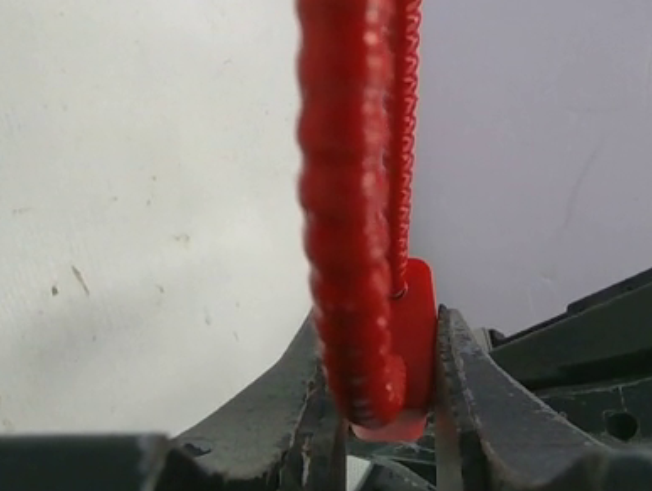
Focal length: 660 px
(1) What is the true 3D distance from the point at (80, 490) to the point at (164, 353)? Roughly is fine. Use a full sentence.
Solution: Measured in 3D, the distance from the point at (80, 490) to the point at (164, 353) is 332 millimeters.
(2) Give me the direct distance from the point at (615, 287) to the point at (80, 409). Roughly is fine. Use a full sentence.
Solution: Taking depth into account, the point at (615, 287) and the point at (80, 409) are 226 millimeters apart.
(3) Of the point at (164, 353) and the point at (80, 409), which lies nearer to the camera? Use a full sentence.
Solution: Of the point at (164, 353) and the point at (80, 409), nearest the camera position is the point at (80, 409).
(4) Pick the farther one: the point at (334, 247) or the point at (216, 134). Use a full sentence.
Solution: Measured from the camera, the farther of the point at (334, 247) and the point at (216, 134) is the point at (216, 134).
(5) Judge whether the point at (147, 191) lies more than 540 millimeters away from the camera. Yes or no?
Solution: No.
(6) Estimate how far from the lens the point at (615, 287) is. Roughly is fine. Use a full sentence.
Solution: The point at (615, 287) lies at roughly 210 millimeters from the camera.
